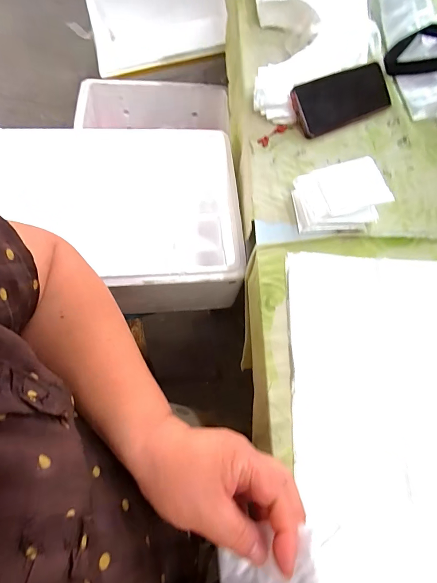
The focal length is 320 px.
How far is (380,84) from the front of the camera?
1.664 ft

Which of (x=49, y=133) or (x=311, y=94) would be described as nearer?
(x=311, y=94)

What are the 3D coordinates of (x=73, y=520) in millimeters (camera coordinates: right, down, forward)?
(-79, 125, 177)

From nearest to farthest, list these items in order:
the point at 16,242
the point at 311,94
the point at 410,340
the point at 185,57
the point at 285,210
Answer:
the point at 16,242 < the point at 410,340 < the point at 285,210 < the point at 311,94 < the point at 185,57

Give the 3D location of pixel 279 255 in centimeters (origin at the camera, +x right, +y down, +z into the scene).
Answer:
(7.7, -4.5, 40.6)

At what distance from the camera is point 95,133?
54.3 centimetres

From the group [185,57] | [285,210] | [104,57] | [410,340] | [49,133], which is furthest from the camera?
[104,57]

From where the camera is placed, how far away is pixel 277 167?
468 millimetres

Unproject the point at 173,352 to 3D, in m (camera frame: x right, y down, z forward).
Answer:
(-0.145, 0.195, 1.031)

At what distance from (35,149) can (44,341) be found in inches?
17.28

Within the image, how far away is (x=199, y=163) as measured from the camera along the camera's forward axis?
57.5cm

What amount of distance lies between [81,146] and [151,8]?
4.051 feet

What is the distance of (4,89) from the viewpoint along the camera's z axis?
57.40 inches

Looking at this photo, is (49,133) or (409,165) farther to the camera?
(49,133)

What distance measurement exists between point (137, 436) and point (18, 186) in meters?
0.555

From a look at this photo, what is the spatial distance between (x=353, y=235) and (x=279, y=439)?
261 mm

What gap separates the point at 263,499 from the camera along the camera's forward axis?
0.231m

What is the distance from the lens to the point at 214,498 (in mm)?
225

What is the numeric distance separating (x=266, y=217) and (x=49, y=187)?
1.402 feet

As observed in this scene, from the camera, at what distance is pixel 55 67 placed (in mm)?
1404

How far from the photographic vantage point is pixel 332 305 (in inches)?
15.99

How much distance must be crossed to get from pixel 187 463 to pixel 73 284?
0.184 metres
